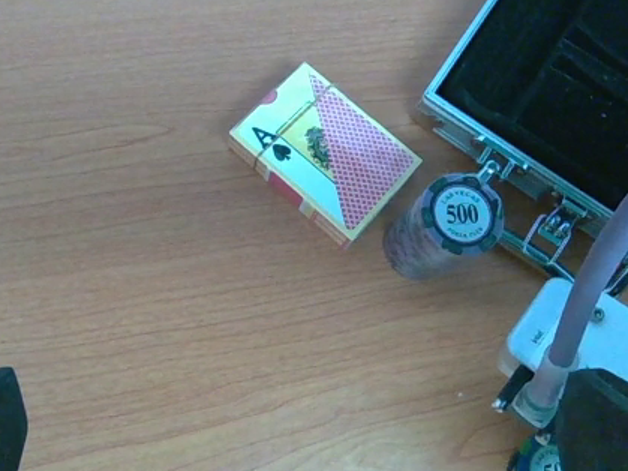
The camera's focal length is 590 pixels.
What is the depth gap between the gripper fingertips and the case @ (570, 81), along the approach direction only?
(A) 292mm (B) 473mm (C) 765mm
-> A
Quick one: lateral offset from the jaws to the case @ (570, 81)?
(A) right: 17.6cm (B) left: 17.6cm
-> A
